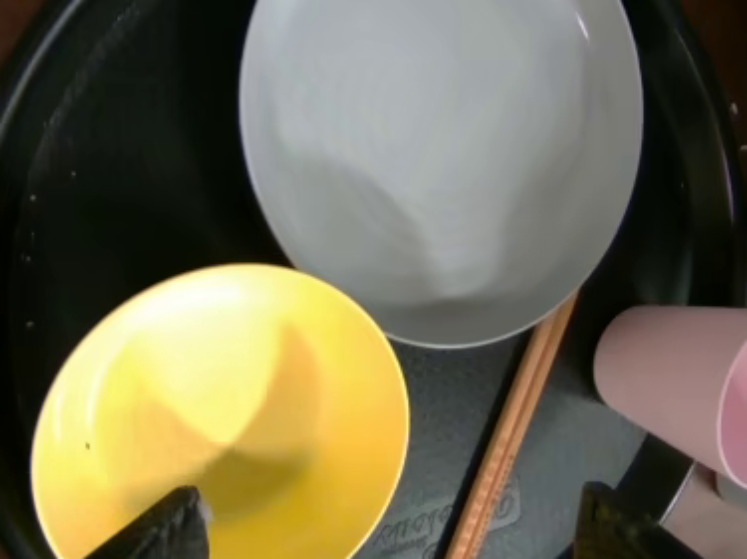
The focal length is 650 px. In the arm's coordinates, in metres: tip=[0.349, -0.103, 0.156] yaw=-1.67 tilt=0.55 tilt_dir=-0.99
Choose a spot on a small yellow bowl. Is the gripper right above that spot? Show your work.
Small yellow bowl: pixel (228, 390)
Spot straight below the gripper: (201, 336)
Gap right in the picture ~ 0.010 m
Gap up in the picture ~ -0.022 m
Picture right, in the arm's axes = (cos(yaw), sin(yaw)) = (cos(-1.67), sin(-1.67)) = (-0.099, -0.995)
Picture up, in the arm's axes = (-sin(yaw), cos(yaw)) = (0.995, -0.099)
Move = gap right * picture right + gap up * picture up = 0.010 * (-0.099, -0.995) + (-0.022) * (0.995, -0.099) = (-0.023, -0.008) m
Target = tip + move = (0.349, -0.103) + (-0.023, -0.008) = (0.326, -0.111) m
Length of the move = sqrt((-0.023)**2 + (-0.008)**2) = 0.024 m
Lined up (within 0.02 m)? 0.024 >= 0.02, so no
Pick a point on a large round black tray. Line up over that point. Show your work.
Large round black tray: pixel (104, 203)
Spot straight below the gripper: (201, 336)
Gap right in the picture ~ -0.031 m
Gap up in the picture ~ 0.048 m
Picture right, in the arm's axes = (cos(yaw), sin(yaw)) = (cos(-1.67), sin(-1.67)) = (-0.099, -0.995)
Picture up, in the arm's axes = (-sin(yaw), cos(yaw)) = (0.995, -0.099)
Move = gap right * picture right + gap up * picture up = -0.031 * (-0.099, -0.995) + 0.048 * (0.995, -0.099) = (0.051, 0.026) m
Target = tip + move = (0.349, -0.103) + (0.051, 0.026) = (0.400, -0.077) m
Length of the move = sqrt(0.051**2 + 0.026**2) = 0.057 m
Lined up to begin with (within 0.02 m)? 0.057 >= 0.02, so no
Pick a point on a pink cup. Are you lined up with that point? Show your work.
Pink cup: pixel (716, 372)
Spot straight below the gripper: (201, 336)
Gap right in the picture ~ 0.188 m
Gap up in the picture ~ -0.017 m
Picture right, in the arm's axes = (cos(yaw), sin(yaw)) = (cos(-1.67), sin(-1.67)) = (-0.099, -0.995)
Picture up, in the arm's axes = (-sin(yaw), cos(yaw)) = (0.995, -0.099)
Move = gap right * picture right + gap up * picture up = 0.188 * (-0.099, -0.995) + (-0.017) * (0.995, -0.099) = (-0.036, -0.185) m
Target = tip + move = (0.349, -0.103) + (-0.036, -0.185) = (0.313, -0.288) m
Length of the move = sqrt((-0.036)**2 + (-0.185)**2) = 0.188 m
Lined up (within 0.02 m)? 0.188 >= 0.02, so no
